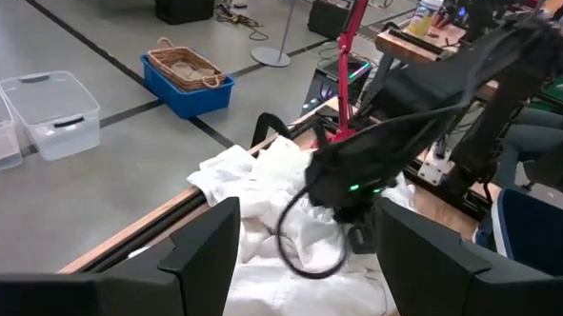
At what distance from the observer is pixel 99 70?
2.356 metres

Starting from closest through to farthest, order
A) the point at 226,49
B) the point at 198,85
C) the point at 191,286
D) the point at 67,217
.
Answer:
the point at 191,286 < the point at 67,217 < the point at 198,85 < the point at 226,49

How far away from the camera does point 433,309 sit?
6.9 centimetres

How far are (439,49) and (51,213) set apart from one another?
2.101m

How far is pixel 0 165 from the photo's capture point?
5.045 ft

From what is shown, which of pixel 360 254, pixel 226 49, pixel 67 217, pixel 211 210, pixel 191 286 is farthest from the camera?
pixel 226 49

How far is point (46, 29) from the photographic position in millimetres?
2657

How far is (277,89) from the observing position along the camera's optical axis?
270.6cm

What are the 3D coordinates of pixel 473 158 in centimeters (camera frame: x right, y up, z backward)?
(39.0, -0.1, -62.2)

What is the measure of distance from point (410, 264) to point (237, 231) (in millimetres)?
52

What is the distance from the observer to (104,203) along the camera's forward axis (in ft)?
5.003

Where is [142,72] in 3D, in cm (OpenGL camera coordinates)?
(-111.4, 68.2, -245.7)

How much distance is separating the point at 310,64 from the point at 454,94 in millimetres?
3119

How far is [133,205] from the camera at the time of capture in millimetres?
1550

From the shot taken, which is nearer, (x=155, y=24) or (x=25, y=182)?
(x=25, y=182)

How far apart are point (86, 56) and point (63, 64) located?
0.624 ft

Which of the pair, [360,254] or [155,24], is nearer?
[360,254]

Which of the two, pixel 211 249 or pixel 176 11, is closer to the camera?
pixel 211 249

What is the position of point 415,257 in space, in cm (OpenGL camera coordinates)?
(3.3, -2.5, -7.6)

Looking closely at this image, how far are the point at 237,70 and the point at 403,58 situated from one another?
5.309 feet

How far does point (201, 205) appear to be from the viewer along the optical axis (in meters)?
0.553

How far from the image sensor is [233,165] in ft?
1.965

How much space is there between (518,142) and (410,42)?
72.8 centimetres
